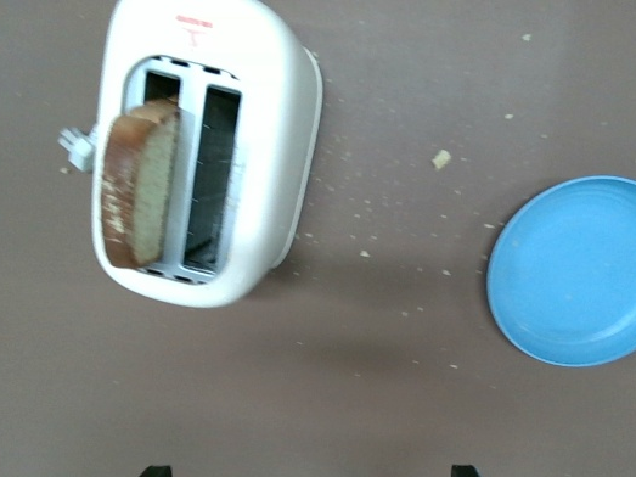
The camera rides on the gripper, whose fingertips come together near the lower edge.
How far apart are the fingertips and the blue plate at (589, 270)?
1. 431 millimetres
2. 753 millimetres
1
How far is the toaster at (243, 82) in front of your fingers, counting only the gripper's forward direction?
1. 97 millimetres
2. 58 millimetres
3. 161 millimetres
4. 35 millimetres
3
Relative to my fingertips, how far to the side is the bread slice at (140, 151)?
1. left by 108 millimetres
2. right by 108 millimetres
1
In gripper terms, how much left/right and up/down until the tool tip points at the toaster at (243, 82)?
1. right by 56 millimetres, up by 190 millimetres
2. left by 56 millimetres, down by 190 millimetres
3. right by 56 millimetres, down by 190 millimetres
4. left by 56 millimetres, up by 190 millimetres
4
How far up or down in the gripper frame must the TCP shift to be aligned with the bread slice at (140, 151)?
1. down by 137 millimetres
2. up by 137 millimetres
2
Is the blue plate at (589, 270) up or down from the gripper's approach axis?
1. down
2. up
2
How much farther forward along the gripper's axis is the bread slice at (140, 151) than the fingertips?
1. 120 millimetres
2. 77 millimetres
1
